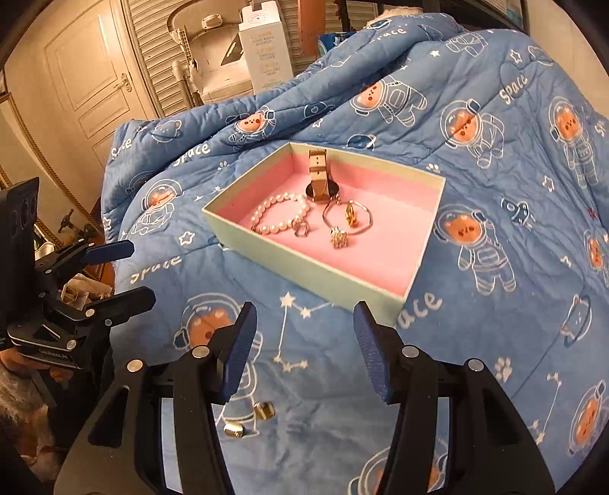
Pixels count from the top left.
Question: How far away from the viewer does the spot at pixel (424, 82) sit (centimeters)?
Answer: about 23.1 centimeters

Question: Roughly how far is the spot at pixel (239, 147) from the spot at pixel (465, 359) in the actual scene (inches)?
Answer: about 16.5 inches

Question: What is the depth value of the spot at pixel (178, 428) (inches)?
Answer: about 1.5 inches

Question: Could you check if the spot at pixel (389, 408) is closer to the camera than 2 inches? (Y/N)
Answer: N

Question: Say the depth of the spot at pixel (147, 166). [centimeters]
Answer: about 32.3 centimeters

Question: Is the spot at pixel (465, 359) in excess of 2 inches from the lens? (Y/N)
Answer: Y

